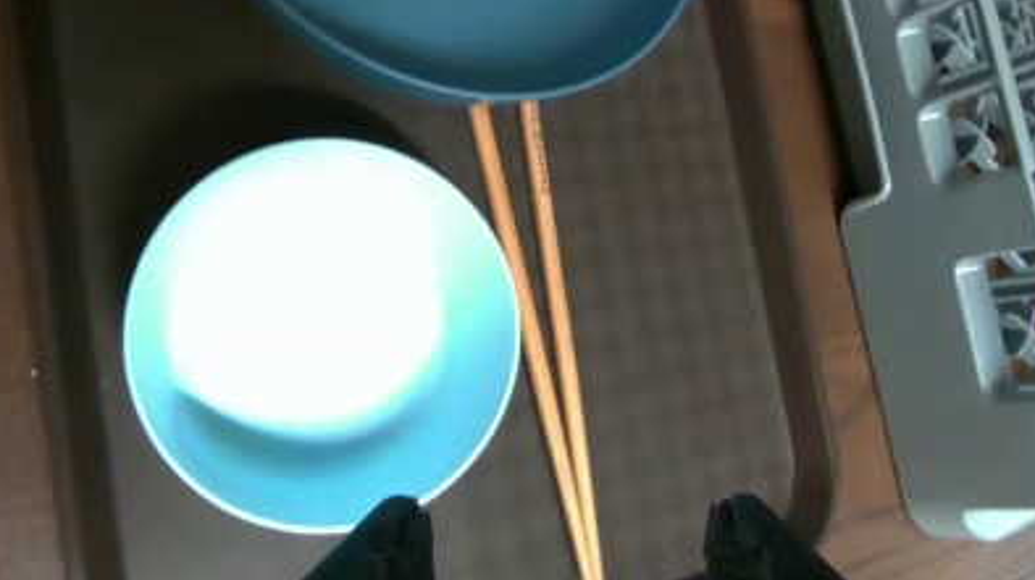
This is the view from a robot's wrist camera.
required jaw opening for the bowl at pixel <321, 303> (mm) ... 119
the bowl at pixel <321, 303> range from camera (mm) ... 301
